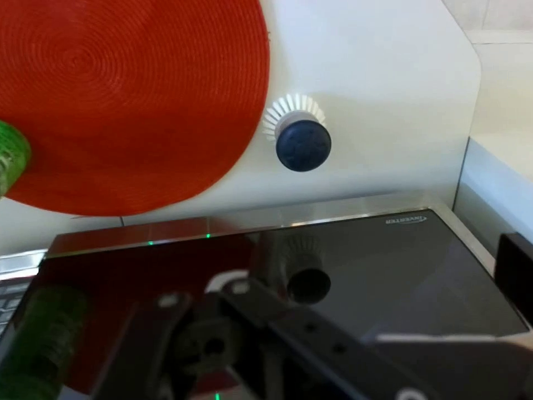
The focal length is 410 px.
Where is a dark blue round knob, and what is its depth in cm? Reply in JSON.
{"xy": [303, 142], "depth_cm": 41.1}
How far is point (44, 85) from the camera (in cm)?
40.4
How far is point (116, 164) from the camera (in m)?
0.46
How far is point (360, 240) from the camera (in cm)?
45.3
